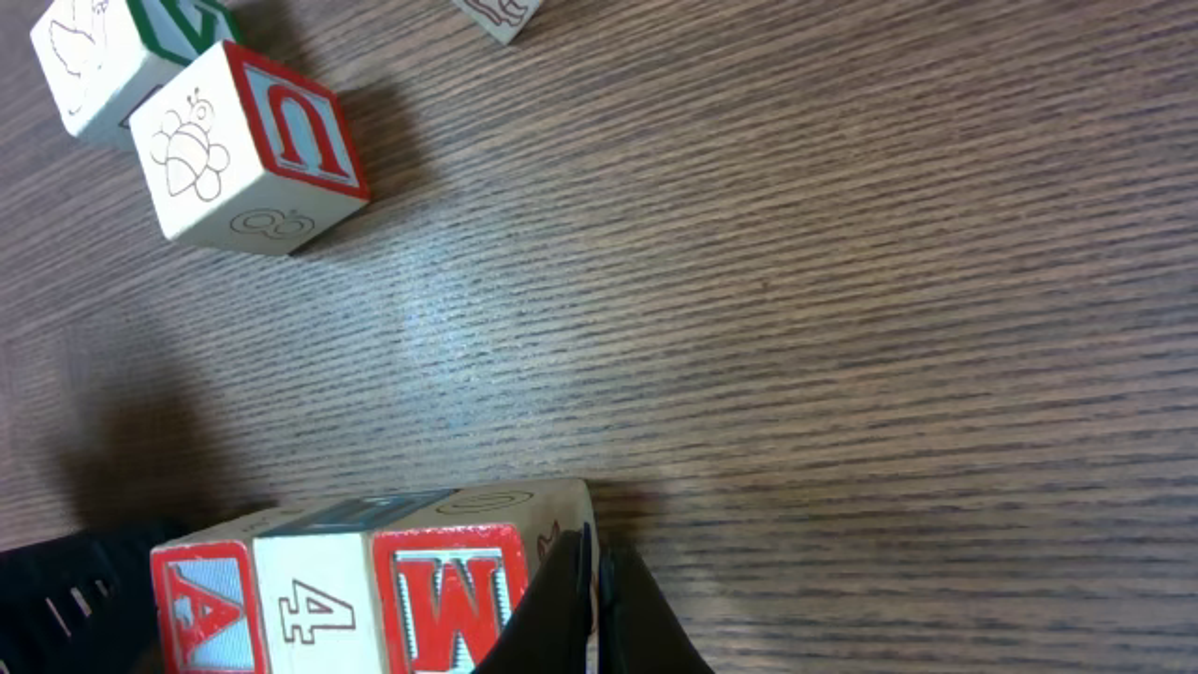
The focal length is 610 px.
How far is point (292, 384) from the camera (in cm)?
15.0
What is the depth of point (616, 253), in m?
0.120
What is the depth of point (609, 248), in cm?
12.0
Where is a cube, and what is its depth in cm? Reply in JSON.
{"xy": [255, 180], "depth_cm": 11.4}
